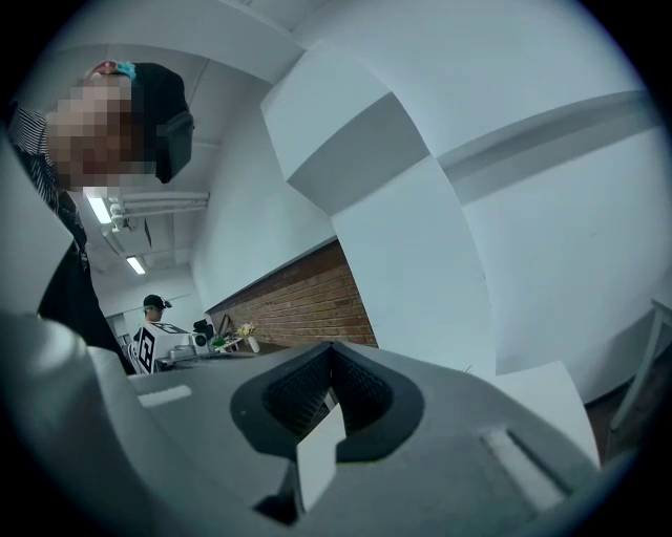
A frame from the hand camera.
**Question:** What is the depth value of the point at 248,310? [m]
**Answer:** 1.720 meters.

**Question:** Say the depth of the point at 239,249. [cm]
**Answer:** 122.9 centimeters.

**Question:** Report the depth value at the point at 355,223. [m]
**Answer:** 0.531 meters.

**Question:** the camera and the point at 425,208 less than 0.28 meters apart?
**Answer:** No.

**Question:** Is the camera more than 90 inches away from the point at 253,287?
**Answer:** No.

